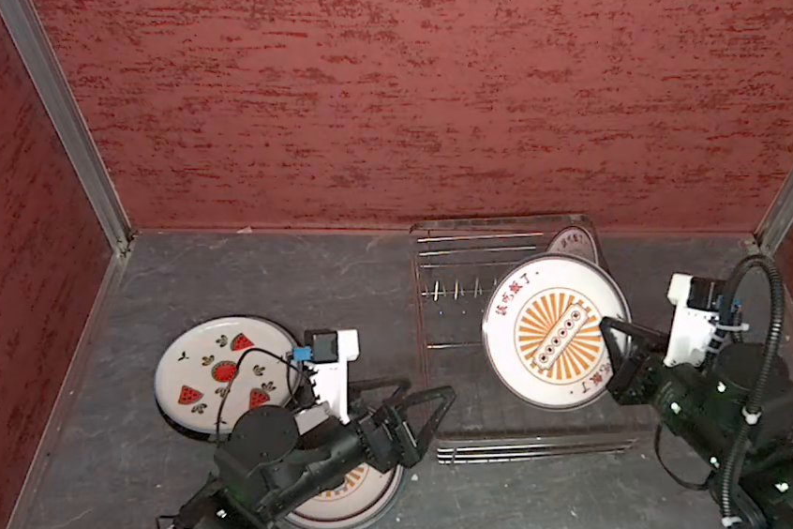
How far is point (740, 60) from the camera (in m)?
1.014
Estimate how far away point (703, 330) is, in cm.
65.5
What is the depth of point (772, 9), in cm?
95.8
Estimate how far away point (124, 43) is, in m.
0.992
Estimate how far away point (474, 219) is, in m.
1.230
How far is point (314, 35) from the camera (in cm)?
97.5
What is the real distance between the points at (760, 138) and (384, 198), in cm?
64.2
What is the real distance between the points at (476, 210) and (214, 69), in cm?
50.8
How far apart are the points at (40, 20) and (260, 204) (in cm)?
42.8
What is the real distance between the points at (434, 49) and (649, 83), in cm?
33.4
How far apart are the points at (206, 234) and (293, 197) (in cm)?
18.1
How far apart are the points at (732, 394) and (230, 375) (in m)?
0.702
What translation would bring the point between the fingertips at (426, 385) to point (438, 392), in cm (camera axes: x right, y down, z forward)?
1.0, 0.1, -5.3
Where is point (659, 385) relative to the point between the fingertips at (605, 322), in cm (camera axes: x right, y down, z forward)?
2.7, 5.9, -9.5
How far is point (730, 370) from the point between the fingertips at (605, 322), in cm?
20.2
